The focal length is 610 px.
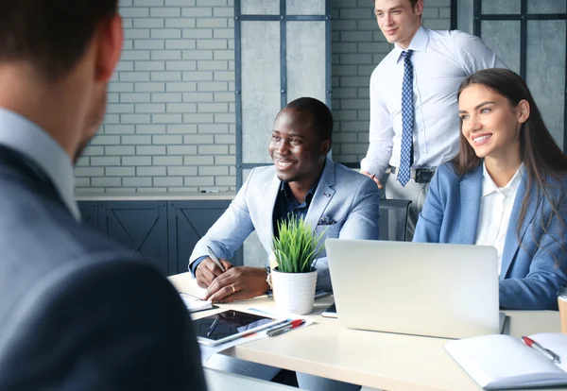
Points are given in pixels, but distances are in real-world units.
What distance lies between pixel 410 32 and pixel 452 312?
2.10m

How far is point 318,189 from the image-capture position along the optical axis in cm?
248

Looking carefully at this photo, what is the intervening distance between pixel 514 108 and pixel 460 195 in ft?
1.26

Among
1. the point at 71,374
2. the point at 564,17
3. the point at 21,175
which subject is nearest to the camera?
the point at 71,374

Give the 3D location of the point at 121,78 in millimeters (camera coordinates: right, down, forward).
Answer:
(-1508, -1086, 5695)

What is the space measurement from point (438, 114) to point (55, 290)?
312 centimetres

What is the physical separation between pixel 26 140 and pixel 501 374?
42.6 inches

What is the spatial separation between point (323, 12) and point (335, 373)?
13.2ft

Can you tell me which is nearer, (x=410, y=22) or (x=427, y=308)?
(x=427, y=308)

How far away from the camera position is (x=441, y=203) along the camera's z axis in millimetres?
2309

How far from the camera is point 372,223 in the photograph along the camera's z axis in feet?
7.97

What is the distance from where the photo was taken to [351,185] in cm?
250

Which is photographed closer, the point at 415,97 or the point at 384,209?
the point at 384,209

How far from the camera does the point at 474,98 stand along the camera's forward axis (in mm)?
2293

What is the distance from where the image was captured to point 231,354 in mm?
1480

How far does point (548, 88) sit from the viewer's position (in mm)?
5051

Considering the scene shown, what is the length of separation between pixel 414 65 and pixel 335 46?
2466 mm

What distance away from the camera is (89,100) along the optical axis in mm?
432

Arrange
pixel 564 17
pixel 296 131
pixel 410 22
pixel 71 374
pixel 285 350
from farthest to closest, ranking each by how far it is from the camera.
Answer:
pixel 564 17 → pixel 410 22 → pixel 296 131 → pixel 285 350 → pixel 71 374

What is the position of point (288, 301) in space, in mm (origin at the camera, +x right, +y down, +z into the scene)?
(15, 308, 1772)

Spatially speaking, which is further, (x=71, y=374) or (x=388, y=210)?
(x=388, y=210)

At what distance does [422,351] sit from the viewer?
4.69 ft

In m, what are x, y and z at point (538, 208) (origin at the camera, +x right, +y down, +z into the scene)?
(0.87, 0.04, 2.09)
